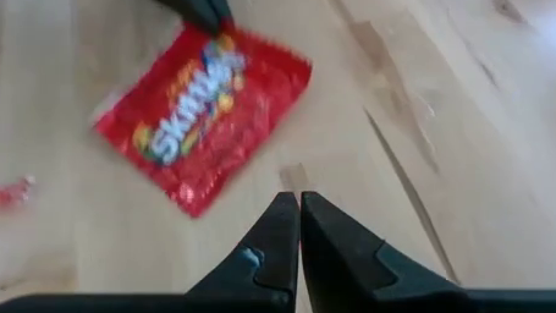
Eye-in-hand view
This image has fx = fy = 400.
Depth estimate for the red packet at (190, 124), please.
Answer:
16.8 cm.
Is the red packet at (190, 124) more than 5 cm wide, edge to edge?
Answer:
Yes.
